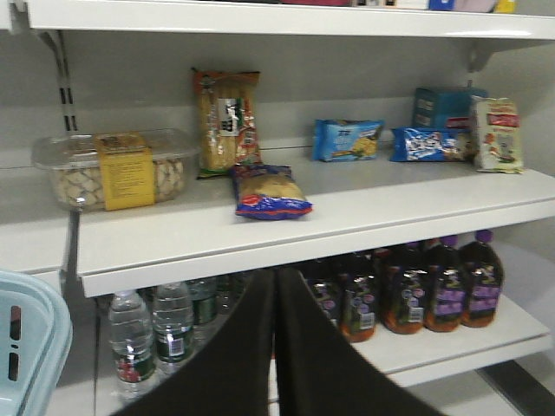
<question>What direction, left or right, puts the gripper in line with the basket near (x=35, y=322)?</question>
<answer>Left.</answer>
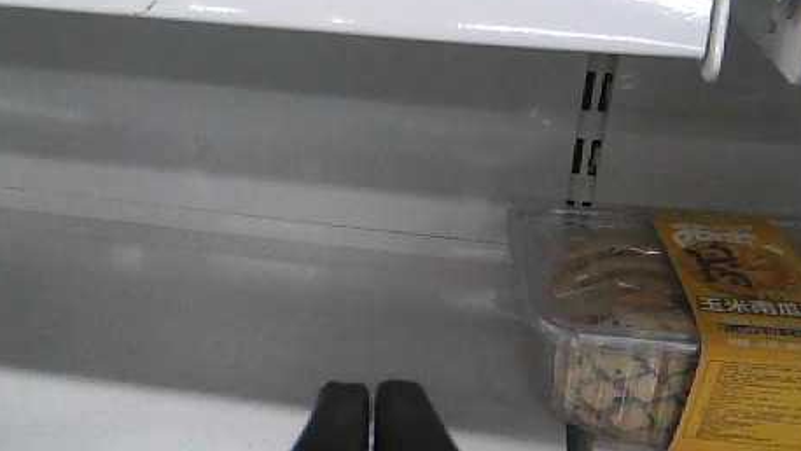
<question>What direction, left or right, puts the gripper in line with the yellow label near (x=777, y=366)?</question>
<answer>Right.</answer>
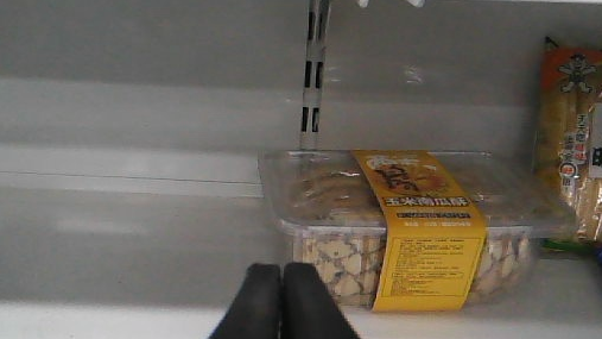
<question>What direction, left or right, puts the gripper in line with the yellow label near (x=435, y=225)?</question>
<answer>Right.</answer>
